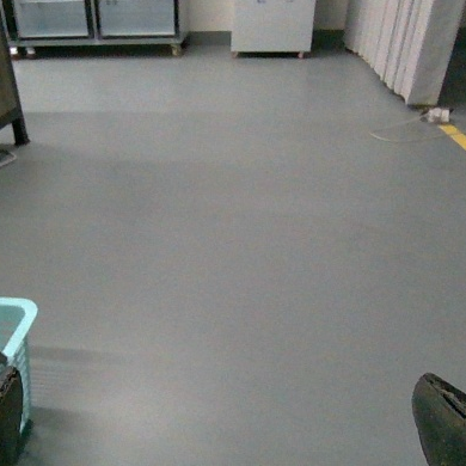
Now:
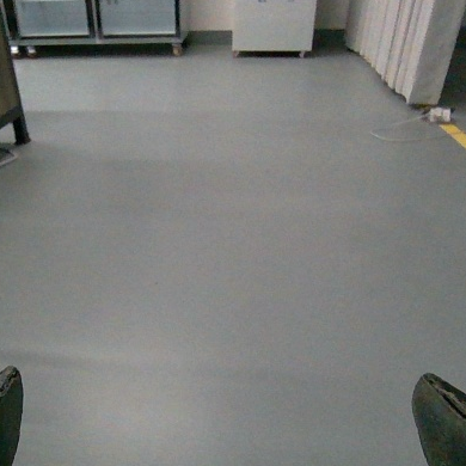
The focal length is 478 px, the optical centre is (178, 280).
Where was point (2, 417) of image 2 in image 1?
on the gripper
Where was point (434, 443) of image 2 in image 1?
on the gripper
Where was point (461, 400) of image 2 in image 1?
on the gripper
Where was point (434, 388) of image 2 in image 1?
on the gripper
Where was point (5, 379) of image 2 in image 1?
on the gripper
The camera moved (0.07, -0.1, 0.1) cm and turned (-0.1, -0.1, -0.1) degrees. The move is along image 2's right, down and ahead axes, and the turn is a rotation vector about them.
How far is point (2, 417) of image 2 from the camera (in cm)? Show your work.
Same point in image 1: it moves with the camera, so can't triangulate
Depth by eye ≈ 8.8 cm
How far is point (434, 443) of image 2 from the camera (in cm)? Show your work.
Same point in image 1: it moves with the camera, so can't triangulate
Depth by eye ≈ 9.1 cm
